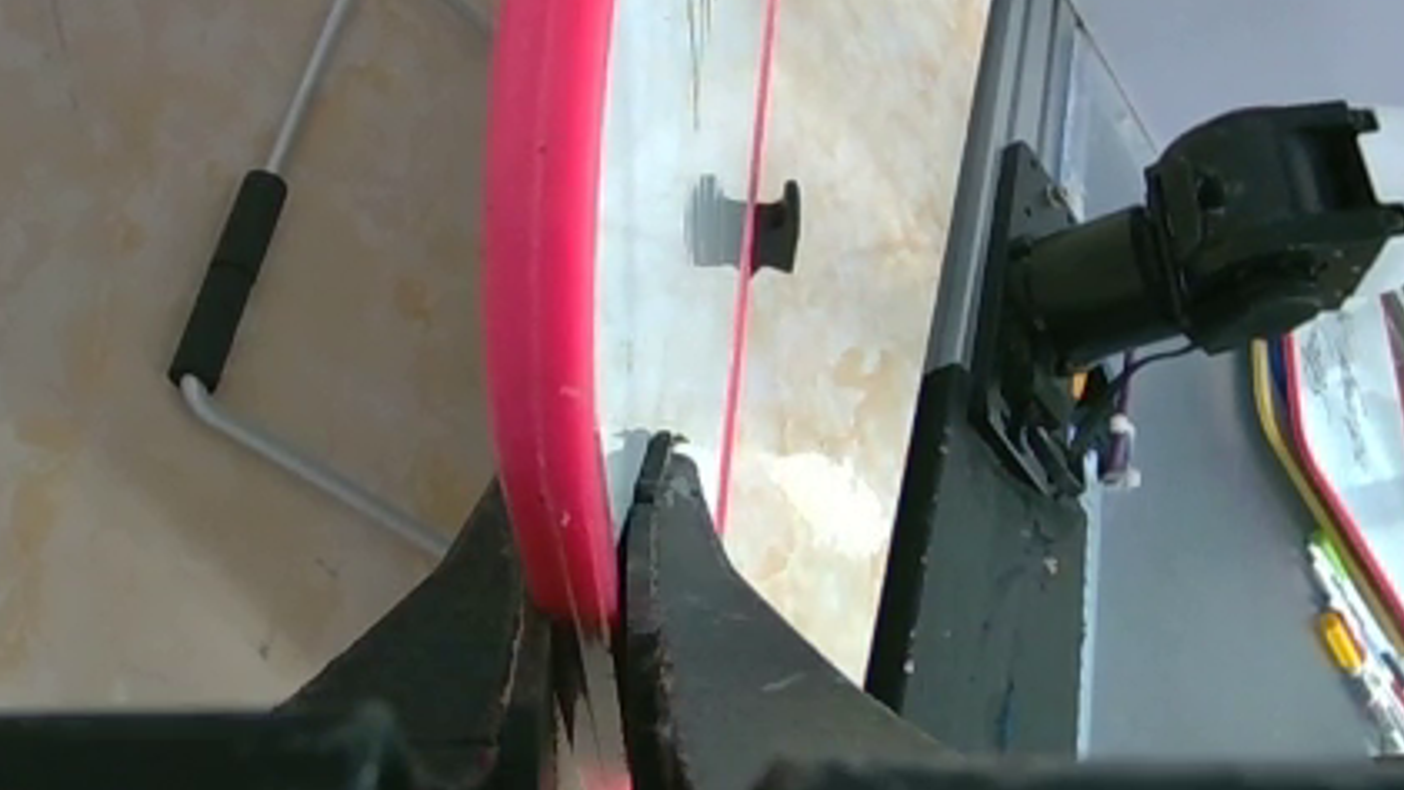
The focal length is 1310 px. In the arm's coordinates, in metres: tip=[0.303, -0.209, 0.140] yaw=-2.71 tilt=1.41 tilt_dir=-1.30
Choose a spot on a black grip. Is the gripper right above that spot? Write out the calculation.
Black grip: pixel (251, 221)
Where the gripper would land: (82, 663)
Gap right in the picture ≈ 0.018 m
Gap up in the picture ≈ 0.097 m
Picture right, in the arm's axes = (cos(yaw), sin(yaw)) = (cos(-2.71), sin(-2.71)) = (-0.908, -0.418)
Picture up, in the arm's axes = (-sin(yaw), cos(yaw)) = (0.418, -0.908)
Move = gap right × picture right + gap up × picture up = 0.018 × (-0.908, -0.418) + 0.097 × (0.418, -0.908) = (0.024, -0.096) m
New position = tip + move = (0.303, -0.209) + (0.024, -0.096) = (0.327, -0.305) m
Length of the move = √(0.024² + (-0.096)²) = 0.099 m
Lined up (within 0.02 m)? 0.099 ≥ 0.02, so no
